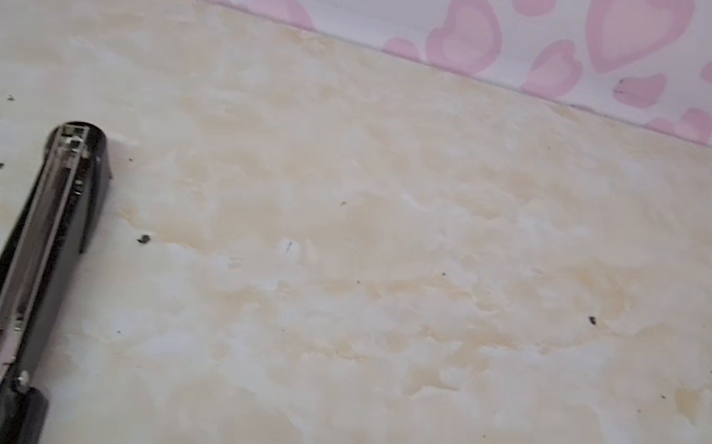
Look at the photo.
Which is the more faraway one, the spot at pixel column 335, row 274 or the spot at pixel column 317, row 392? The spot at pixel column 335, row 274
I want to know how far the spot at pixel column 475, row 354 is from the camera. Approximately 28.5 centimetres
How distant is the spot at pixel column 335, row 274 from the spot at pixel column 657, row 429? Approximately 17.7 centimetres
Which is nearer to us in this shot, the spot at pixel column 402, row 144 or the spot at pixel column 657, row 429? The spot at pixel column 657, row 429
